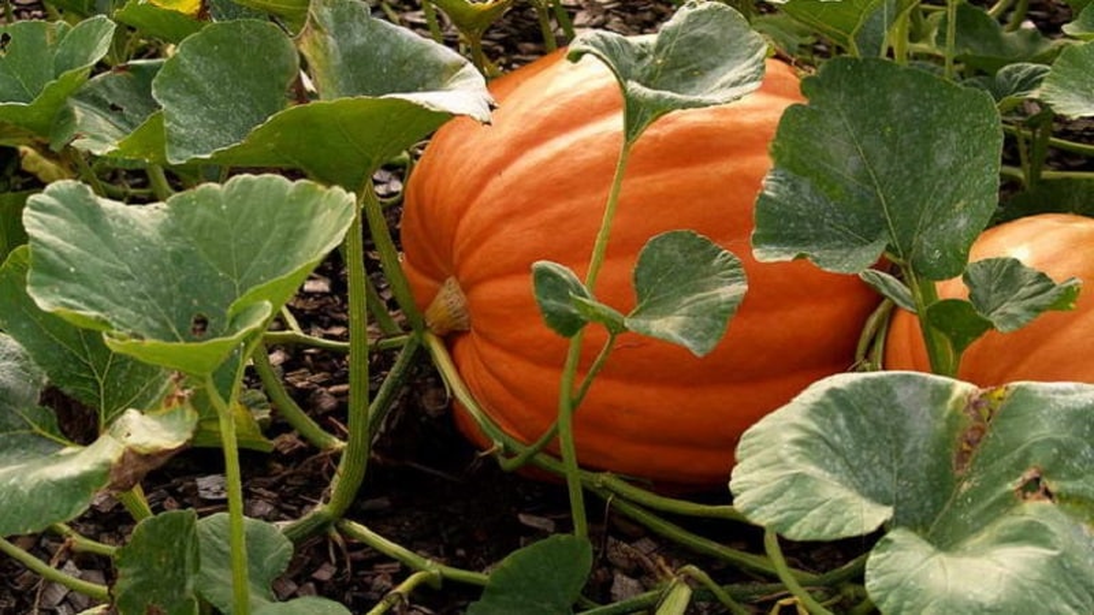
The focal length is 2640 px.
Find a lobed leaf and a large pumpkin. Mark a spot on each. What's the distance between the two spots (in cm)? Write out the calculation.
Lobed leaf: at (188, 252), depth ≈ 203.1 cm
Large pumpkin: at (558, 222), depth ≈ 250.6 cm
Difference in the image plane ≈ 29.0 cm
Depth difference = 250.6 − 203.1 = 47.5 cm
Total distance = √(difference in the image plane² + depth difference²) = √(29.0² + 47.5²) = 55.7 cm
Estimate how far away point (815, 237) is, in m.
2.233
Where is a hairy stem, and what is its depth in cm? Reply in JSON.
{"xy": [290, 403], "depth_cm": 262.2}
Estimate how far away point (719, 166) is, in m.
2.497
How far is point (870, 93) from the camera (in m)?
2.273
